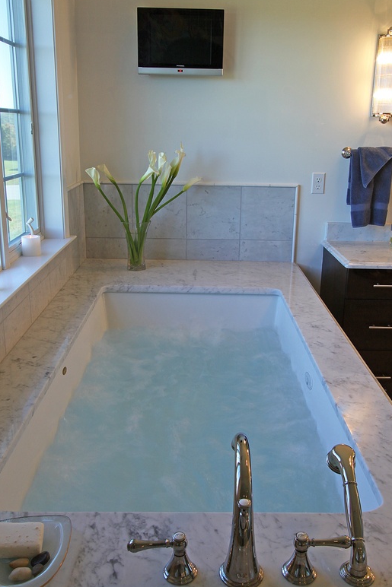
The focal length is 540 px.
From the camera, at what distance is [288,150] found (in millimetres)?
3246

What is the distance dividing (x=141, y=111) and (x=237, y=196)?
772 millimetres

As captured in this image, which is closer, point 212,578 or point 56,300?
point 212,578

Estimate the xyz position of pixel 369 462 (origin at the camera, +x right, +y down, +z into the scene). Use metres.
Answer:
(0.46, 0.44, 1.42)

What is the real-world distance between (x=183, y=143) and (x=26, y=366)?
1808 millimetres

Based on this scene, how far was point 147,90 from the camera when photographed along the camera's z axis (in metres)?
3.18

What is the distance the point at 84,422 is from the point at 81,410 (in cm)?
8

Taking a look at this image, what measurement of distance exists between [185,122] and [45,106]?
0.83 m

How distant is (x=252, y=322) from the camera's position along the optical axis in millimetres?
3041

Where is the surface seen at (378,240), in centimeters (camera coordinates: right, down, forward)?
(114, -33, 333)

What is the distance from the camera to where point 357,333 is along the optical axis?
2888mm

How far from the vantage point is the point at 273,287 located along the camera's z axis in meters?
2.97

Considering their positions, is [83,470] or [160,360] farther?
[160,360]

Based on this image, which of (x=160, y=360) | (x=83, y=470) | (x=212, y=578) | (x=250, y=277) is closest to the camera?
(x=212, y=578)

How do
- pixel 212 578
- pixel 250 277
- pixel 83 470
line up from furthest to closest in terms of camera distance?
pixel 250 277
pixel 83 470
pixel 212 578

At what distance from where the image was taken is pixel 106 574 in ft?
3.58

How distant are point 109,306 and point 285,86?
1.65 m

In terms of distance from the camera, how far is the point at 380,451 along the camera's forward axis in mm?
1463

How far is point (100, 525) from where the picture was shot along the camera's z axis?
1.23 meters

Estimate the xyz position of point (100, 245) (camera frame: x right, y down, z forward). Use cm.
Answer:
(-61, -31, 347)

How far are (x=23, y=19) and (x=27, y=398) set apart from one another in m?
1.90

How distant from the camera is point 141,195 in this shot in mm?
3348

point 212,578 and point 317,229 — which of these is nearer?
point 212,578
